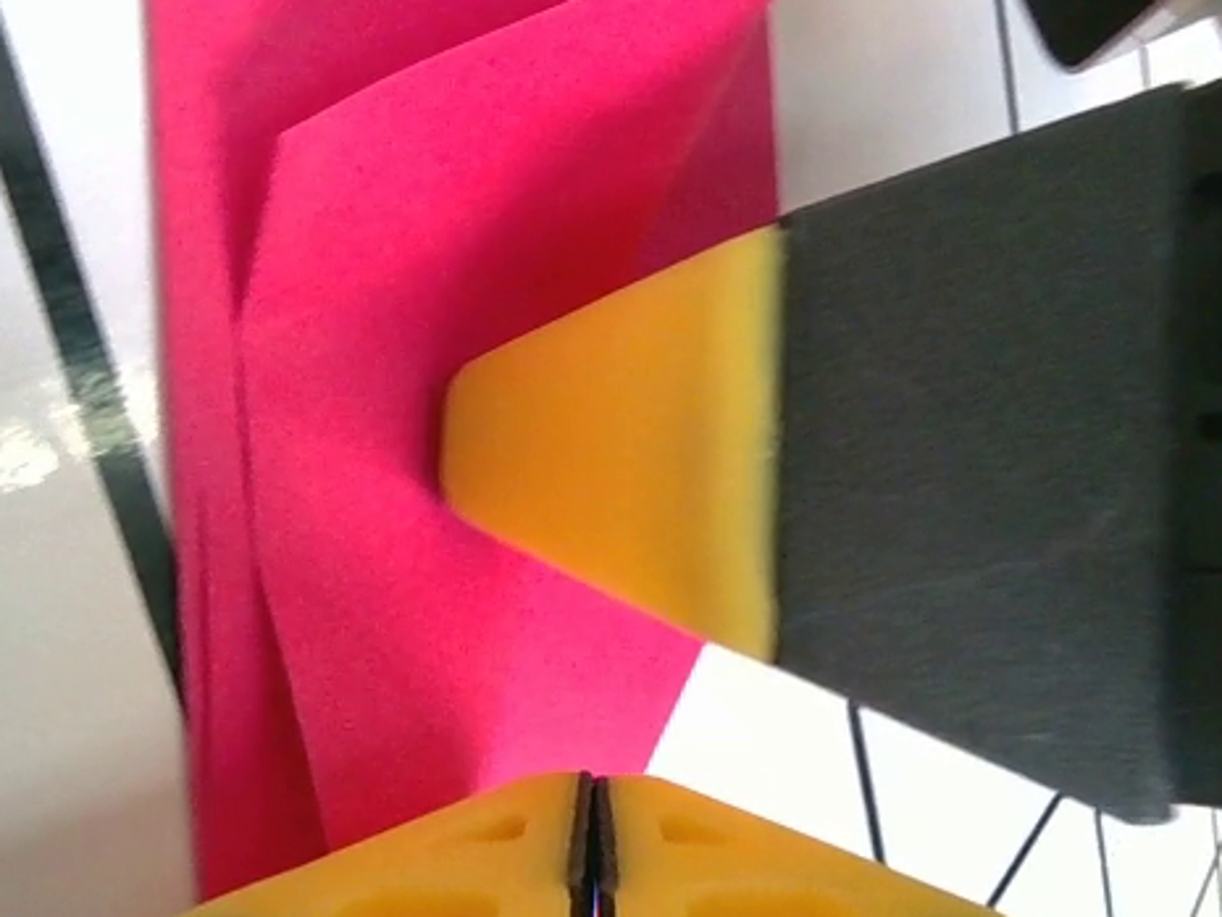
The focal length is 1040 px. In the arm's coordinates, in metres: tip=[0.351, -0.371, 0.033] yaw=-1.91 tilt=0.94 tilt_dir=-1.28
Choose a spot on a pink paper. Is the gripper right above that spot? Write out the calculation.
Pink paper: pixel (461, 48)
Spot straight below the gripper: (437, 774)
Offset right in the image ≈ 0.000 m
Offset up in the image ≈ 0.076 m
Image right, in the arm's axes = (cos(yaw), sin(yaw)) = (cos(-1.91), sin(-1.91)) = (-0.333, -0.943)
Image up, in the arm's axes = (-sin(yaw), cos(yaw)) = (0.943, -0.333)
Move = offset right × image right + offset up × image up = 0.000 × (-0.333, -0.943) + 0.076 × (0.943, -0.333) = (0.072, -0.025) m
Target = tip + move = (0.351, -0.371) + (0.072, -0.025) = (0.423, -0.396) m
Length of the move = √(0.072² + (-0.025)²) = 0.076 m
Lined up (within 0.02 m)? 0.076 ≥ 0.02, so no
